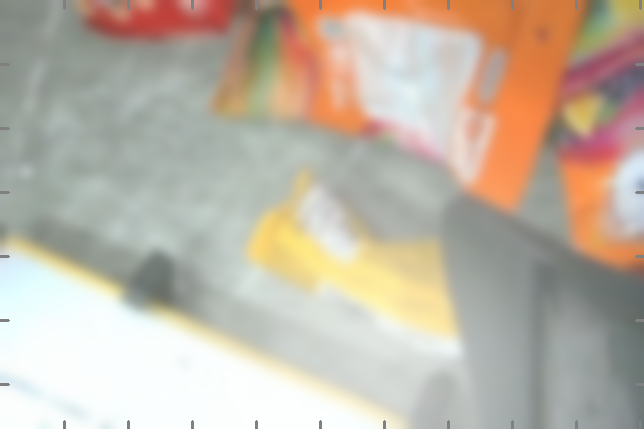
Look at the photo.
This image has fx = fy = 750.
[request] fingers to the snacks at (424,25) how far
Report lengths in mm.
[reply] 177 mm
